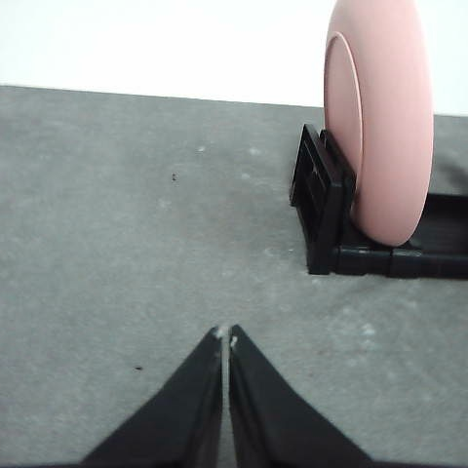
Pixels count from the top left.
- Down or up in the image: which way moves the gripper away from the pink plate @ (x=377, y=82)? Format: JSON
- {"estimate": "down"}
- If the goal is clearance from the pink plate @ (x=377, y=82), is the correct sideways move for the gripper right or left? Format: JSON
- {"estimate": "left"}
